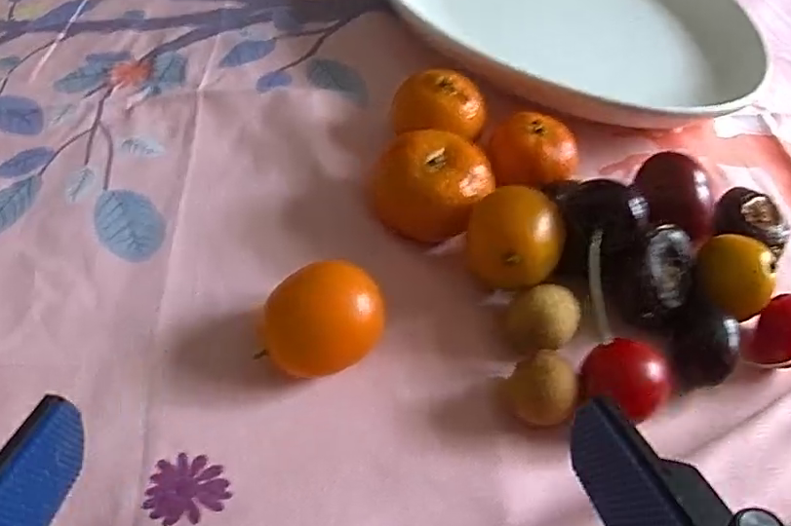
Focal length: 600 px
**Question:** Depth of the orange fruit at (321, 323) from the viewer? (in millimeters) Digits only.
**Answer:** 179

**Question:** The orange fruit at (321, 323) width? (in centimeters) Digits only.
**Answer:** 4.0

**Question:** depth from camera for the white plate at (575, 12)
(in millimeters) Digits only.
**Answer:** 342

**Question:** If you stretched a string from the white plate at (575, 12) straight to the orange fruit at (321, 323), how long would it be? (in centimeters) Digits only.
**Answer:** 28.4

